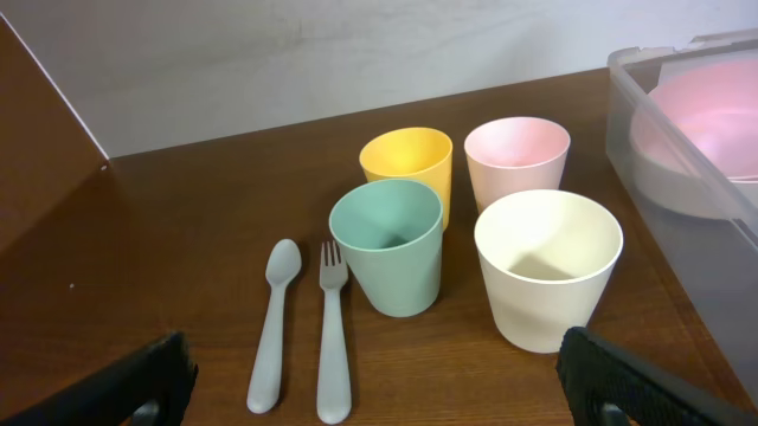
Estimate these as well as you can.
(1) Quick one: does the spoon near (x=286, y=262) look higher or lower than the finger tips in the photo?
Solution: higher
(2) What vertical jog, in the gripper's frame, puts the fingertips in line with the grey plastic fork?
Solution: down: 14.2cm
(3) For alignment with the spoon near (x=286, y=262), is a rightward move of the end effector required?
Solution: no
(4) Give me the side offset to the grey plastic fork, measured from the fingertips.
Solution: left: 3.0cm
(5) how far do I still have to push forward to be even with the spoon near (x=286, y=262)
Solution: about 23.0cm
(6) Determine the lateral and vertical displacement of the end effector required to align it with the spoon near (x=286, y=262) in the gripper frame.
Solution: left: 8.7cm, down: 12.5cm
